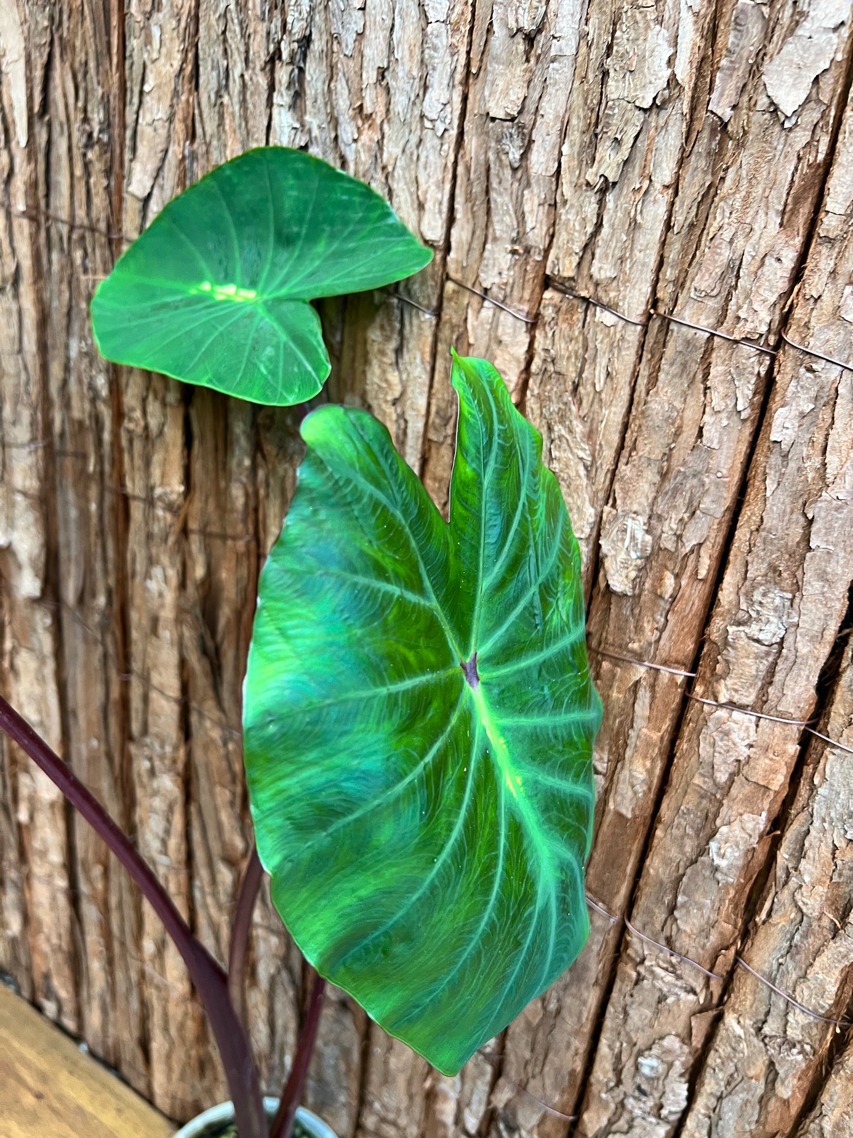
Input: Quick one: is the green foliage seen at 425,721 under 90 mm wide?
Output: no
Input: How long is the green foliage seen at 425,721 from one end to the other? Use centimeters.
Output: 27.0 cm
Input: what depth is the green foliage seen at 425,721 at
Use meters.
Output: 0.408 m
